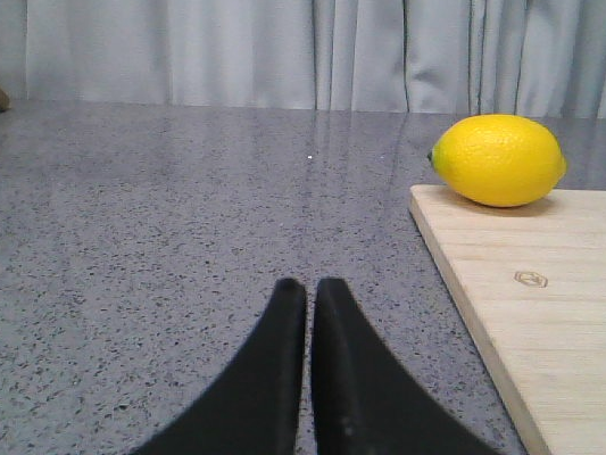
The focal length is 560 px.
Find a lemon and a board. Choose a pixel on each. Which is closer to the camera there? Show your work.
Lemon: at (500, 159), depth ≈ 36.7 cm
Board: at (562, 295), depth ≈ 29.3 cm
Depths: 29.3 < 36.7
Closer to the camera: board
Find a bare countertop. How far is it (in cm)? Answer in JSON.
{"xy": [175, 229], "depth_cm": 38.6}
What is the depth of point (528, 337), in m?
0.256
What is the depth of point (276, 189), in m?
0.464
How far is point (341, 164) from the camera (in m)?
0.530
